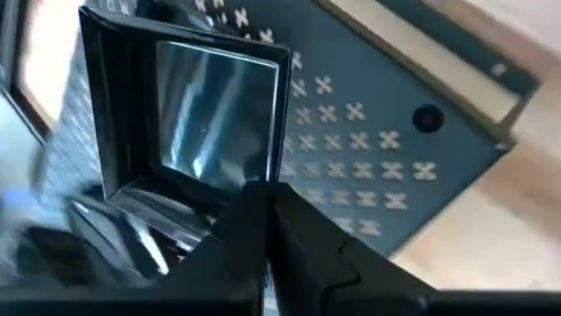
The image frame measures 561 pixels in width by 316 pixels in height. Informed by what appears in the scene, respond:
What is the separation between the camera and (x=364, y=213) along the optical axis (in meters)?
0.17

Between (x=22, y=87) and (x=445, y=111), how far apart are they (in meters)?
0.65

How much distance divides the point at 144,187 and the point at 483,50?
0.697 ft

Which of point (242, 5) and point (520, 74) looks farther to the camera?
point (520, 74)

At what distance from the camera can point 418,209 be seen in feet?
0.50

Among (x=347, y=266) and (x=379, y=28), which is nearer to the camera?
(x=347, y=266)

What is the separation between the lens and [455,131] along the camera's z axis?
0.14 meters

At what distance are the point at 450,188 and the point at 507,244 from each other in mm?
162

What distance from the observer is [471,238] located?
0.29 meters

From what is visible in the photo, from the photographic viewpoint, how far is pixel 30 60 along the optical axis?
1.853 ft

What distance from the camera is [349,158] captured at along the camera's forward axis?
16.4 centimetres

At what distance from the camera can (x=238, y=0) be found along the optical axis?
174 millimetres

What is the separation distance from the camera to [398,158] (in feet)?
0.50

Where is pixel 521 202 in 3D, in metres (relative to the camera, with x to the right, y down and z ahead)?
(0.143, 0.026, 0.265)

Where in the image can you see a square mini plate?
(195, 123)

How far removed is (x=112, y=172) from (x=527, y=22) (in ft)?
0.76

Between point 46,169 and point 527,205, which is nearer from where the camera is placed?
point 527,205

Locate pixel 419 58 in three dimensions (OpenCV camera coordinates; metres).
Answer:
(0.089, -0.065, 0.274)
